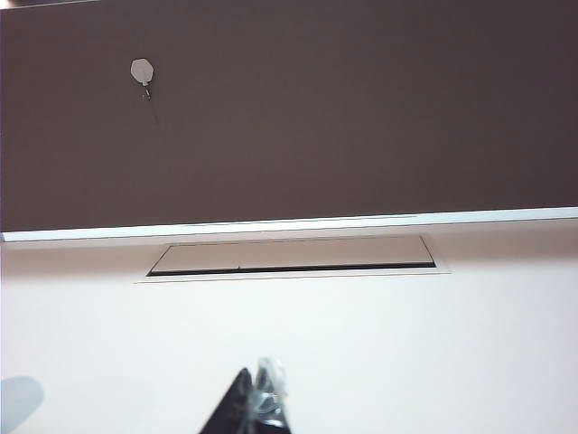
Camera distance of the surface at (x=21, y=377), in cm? 37.1 cm
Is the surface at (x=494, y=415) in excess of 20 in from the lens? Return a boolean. False
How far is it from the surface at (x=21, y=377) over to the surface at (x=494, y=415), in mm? 397 mm
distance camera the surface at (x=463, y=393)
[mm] 314 mm
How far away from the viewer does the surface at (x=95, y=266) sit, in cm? 57.3 cm
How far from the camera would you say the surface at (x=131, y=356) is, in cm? 38.7 cm
